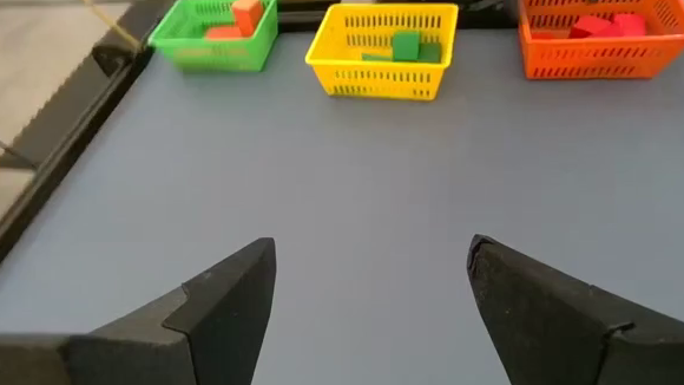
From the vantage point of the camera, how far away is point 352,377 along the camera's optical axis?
0.28 metres

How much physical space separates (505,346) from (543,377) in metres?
0.01

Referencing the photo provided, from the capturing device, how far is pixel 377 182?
0.37m

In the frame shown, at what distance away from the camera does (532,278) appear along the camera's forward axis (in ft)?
0.26

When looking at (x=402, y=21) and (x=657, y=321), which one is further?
(x=402, y=21)

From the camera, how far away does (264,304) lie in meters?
0.10

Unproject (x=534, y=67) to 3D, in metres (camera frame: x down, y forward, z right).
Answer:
(-0.133, 0.408, 0.206)

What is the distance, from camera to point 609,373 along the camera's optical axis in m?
0.06

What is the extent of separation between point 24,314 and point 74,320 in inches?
2.24

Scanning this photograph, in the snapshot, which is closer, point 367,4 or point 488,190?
point 488,190

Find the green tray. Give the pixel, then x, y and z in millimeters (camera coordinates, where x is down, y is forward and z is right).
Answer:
(169,37), at (-209, 509, -233)

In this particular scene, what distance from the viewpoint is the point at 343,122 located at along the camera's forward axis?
0.43m

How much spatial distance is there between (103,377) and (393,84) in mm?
405

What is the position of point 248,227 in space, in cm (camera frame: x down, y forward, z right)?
(3.3, 36.5, -9.0)

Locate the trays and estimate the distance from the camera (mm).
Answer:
(387, 78), 406 mm

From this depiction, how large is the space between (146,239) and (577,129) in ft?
1.44

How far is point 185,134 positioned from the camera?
1.496 ft

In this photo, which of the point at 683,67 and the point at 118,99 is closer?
the point at 683,67

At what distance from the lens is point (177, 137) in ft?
1.49
